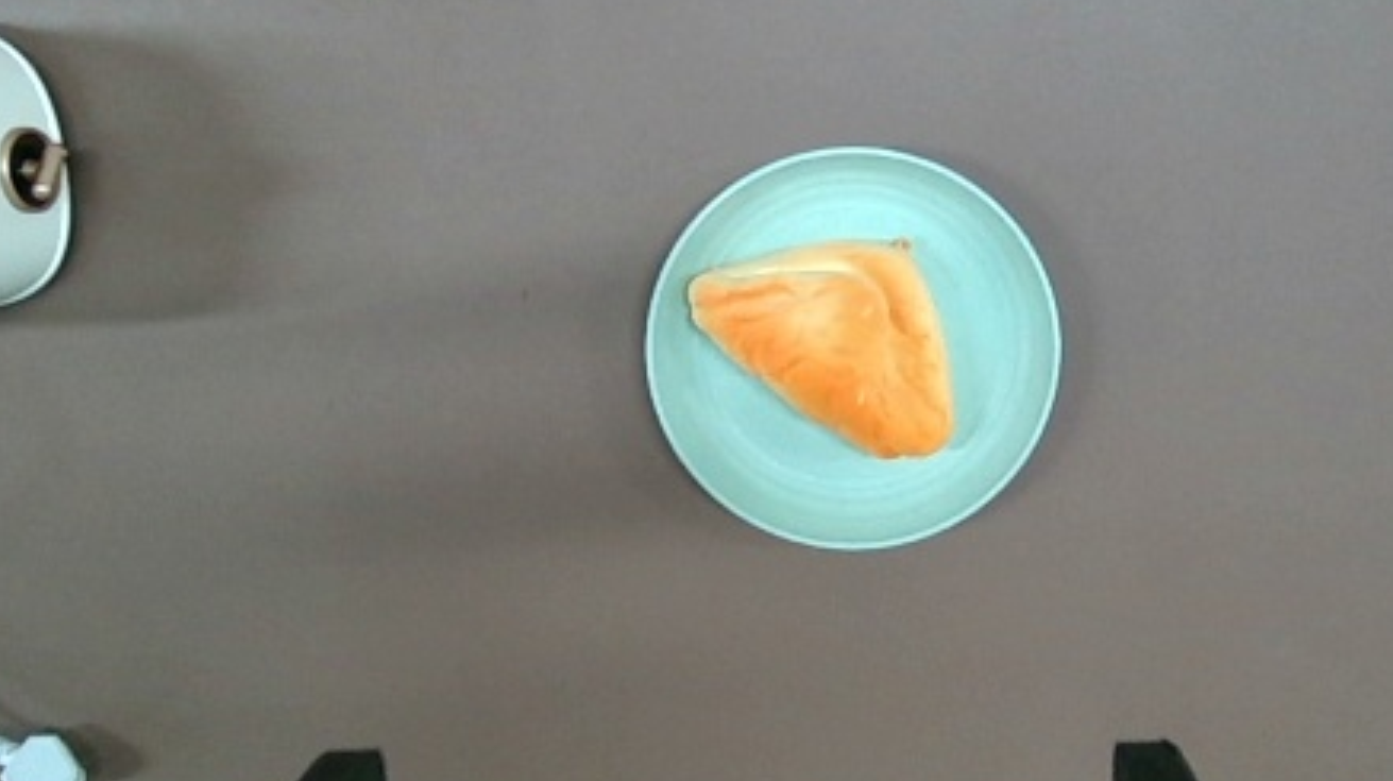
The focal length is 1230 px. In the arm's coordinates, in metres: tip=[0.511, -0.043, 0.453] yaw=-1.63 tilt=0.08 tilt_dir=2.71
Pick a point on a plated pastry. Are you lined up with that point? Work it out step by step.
Plated pastry: at (830, 349)
Going straight down, the gripper lands at: (851, 235)
Offset right in the picture ≈ -0.010 m
Offset up in the picture ≈ -0.049 m
Picture right, in the arm's axes = (cos(yaw), sin(yaw)) = (cos(-1.63), sin(-1.63)) = (-0.059, -0.998)
Picture up, in the arm's axes = (-sin(yaw), cos(yaw)) = (0.998, -0.059)
Move = offset right · picture right + offset up · picture up = -0.010 · (-0.059, -0.998) + (-0.049) · (0.998, -0.059) = (-0.048, 0.013) m
Target = tip + move = (0.511, -0.043) + (-0.048, 0.013) = (0.463, -0.030) m
Length of the move = √((-0.048)² + 0.013²) = 0.050 m
Lined up (within 0.02 m)? 0.050 ≥ 0.02, so no
